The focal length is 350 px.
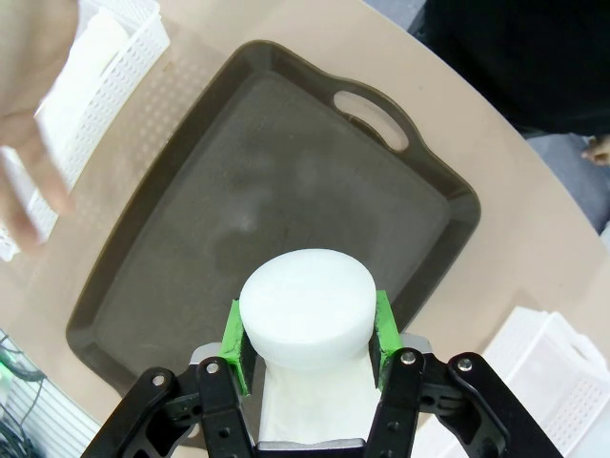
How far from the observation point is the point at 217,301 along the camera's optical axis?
1.075ft

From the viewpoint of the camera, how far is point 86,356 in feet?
1.019

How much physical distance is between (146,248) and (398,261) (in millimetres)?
250

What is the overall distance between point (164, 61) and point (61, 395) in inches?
23.05

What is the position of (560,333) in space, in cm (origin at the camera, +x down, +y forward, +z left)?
(11.1, 30.9, -29.2)

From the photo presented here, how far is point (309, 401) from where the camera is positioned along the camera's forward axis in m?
0.125

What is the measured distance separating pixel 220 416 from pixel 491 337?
1.172 feet

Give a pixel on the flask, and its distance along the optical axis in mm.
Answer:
[305, 309], 120 mm

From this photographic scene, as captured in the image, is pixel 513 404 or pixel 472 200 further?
pixel 472 200

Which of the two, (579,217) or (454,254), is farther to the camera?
(579,217)

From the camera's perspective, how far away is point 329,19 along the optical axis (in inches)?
12.17

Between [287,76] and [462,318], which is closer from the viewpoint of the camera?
[287,76]

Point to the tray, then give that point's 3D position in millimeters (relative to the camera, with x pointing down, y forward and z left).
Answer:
[239, 191], at (-42, 318, 62)

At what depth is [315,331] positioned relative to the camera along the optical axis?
112 millimetres

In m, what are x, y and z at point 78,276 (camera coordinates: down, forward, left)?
(0.044, 0.324, 0.251)

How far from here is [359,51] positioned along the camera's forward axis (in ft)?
1.029

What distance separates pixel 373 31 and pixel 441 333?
32.7 centimetres

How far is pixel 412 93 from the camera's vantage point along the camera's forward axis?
32.0 cm

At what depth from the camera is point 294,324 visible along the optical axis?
0.115 meters
